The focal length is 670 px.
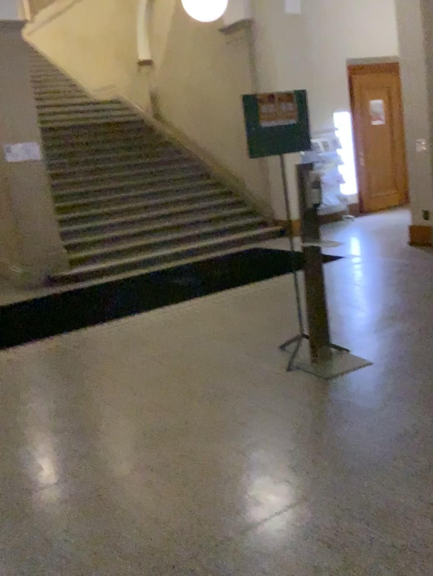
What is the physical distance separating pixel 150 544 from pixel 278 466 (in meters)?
0.75

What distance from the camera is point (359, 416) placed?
355 cm

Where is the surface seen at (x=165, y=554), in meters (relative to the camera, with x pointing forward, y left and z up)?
(2.59, 0.19, -1.01)

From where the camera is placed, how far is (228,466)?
320cm

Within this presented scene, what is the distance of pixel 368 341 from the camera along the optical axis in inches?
183

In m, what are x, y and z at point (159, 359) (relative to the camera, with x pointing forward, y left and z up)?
(4.90, 0.41, -0.52)

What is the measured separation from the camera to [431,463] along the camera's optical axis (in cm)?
296

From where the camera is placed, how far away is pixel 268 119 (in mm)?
4382

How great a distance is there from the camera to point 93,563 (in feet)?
8.51

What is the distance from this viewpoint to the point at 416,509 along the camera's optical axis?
8.64 feet

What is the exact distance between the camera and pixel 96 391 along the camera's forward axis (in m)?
4.44

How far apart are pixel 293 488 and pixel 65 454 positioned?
130 cm

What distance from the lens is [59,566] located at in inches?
103

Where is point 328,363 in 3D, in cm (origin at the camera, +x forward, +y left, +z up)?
(435, -73, -49)
